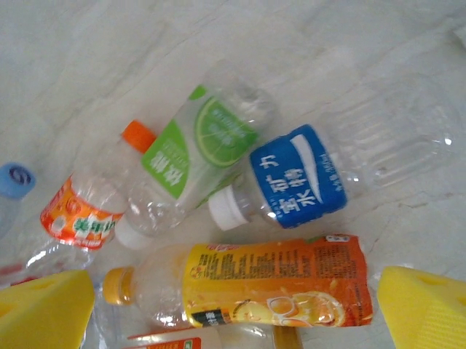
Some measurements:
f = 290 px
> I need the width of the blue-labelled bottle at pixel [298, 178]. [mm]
66 mm
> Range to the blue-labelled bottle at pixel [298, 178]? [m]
0.173 m
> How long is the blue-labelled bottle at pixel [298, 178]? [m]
0.194 m
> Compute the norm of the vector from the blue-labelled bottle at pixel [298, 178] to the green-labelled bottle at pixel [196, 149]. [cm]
7.0 cm
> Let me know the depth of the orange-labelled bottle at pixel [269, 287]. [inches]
7.3 in
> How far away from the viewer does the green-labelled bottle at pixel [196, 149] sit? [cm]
19.5 cm
